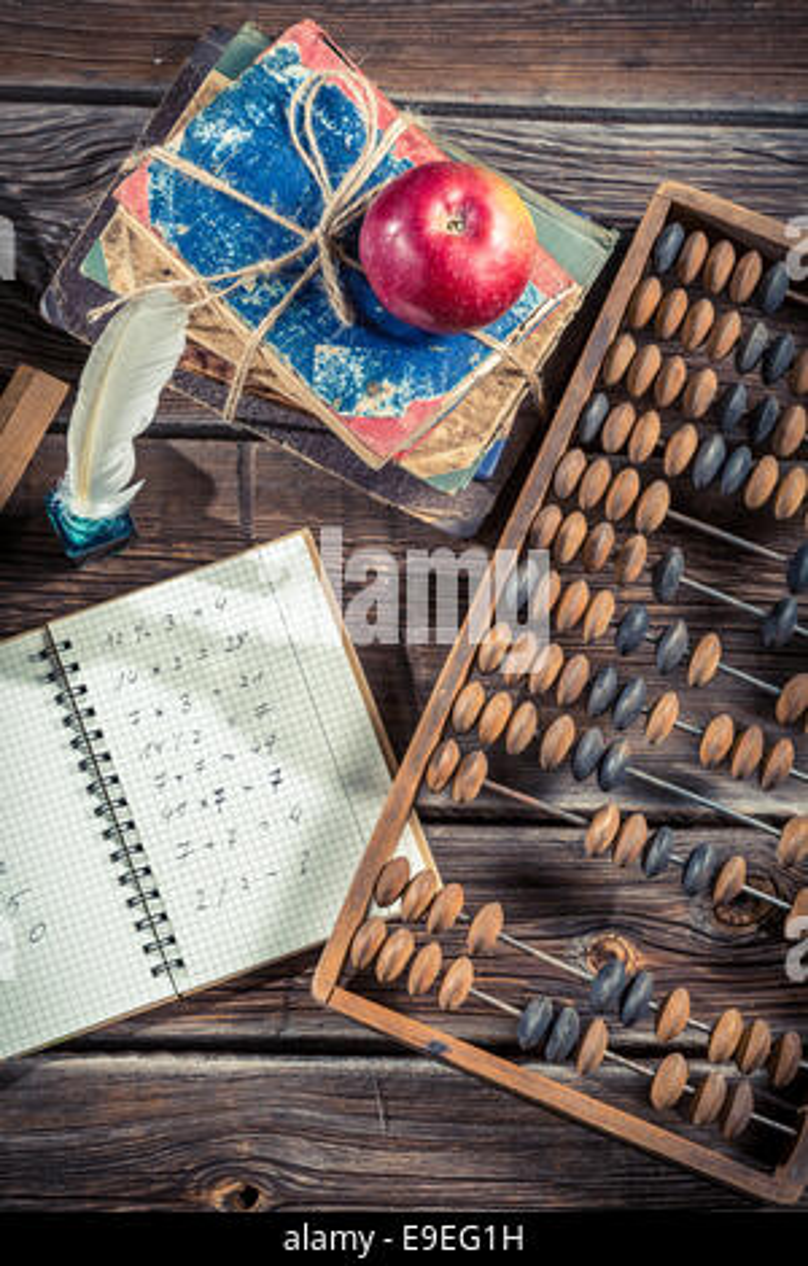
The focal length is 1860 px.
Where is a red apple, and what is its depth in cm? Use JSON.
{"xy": [448, 246], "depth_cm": 75.6}
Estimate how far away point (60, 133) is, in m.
0.89
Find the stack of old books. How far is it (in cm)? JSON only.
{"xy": [308, 351], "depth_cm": 82.3}
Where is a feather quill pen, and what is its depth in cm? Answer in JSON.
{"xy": [119, 402], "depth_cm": 79.8}
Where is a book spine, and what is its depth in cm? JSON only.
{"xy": [111, 809], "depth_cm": 86.6}
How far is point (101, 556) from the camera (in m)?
0.88
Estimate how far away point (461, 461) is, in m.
0.84
